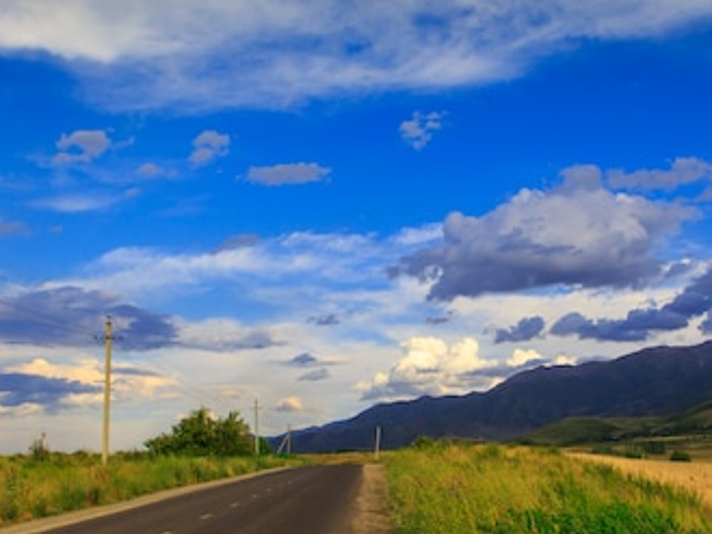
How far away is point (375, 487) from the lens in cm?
3937

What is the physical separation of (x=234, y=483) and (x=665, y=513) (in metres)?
37.2

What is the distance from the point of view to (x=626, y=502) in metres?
13.0

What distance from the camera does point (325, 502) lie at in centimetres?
2875

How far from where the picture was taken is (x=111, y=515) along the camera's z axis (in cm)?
2465

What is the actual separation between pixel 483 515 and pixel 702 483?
22.5 m

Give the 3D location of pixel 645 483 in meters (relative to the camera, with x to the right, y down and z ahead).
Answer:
(7.90, 5.95, 22.34)

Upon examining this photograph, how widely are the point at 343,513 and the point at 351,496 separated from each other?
827 cm

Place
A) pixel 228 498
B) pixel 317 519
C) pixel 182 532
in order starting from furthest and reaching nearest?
1. pixel 228 498
2. pixel 317 519
3. pixel 182 532

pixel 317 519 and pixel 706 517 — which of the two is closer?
pixel 706 517

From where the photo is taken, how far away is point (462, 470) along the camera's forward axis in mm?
25360

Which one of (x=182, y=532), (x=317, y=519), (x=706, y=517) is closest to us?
(x=706, y=517)

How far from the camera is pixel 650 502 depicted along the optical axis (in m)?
14.0

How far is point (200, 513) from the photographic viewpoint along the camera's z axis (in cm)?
2435

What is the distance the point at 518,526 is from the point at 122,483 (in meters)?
28.0

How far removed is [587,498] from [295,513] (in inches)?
496

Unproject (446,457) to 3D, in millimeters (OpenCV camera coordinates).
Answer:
(4596, 9735, 41452)

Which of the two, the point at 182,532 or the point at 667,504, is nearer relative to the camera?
the point at 667,504

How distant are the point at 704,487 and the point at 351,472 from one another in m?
35.7

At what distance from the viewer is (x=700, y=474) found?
40.0 meters

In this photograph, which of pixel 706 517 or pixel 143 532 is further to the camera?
pixel 143 532

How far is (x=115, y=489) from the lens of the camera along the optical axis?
107ft

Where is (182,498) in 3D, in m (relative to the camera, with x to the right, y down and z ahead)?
(-6.91, 9.28, 32.29)
